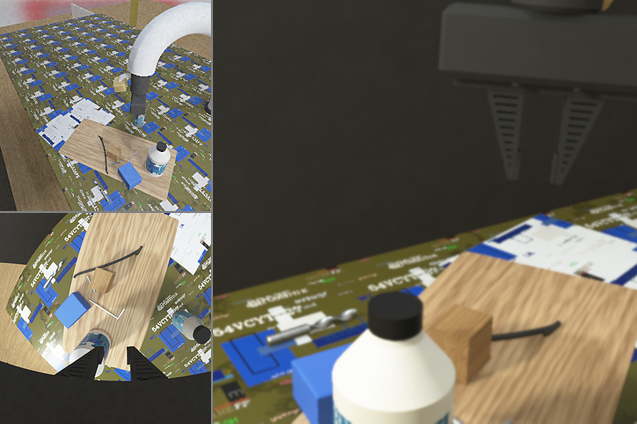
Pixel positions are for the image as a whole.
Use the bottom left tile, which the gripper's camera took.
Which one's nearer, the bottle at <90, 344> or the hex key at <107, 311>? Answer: It looks like the bottle is nearer.
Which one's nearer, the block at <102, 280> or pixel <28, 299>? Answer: It looks like the block at <102, 280> is nearer.
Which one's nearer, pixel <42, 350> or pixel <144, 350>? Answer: It looks like pixel <144, 350> is nearer.
